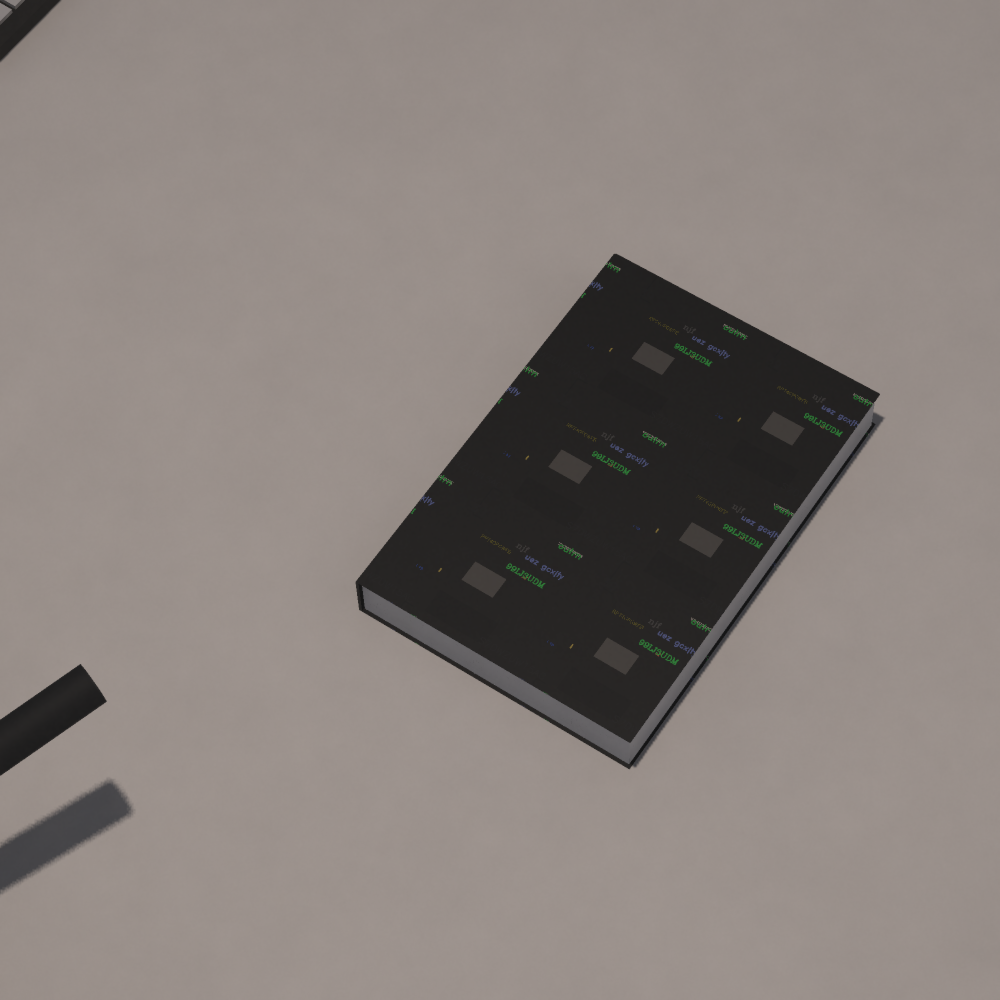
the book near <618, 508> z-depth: 1.6 m.
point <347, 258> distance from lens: 1.7 m.
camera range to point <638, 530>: 1.6 m.
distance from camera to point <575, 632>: 1.6 m.
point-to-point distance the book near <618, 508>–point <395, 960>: 0.3 m.
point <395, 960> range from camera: 1.5 m.
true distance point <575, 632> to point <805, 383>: 0.2 m.
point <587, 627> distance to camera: 1.6 m.
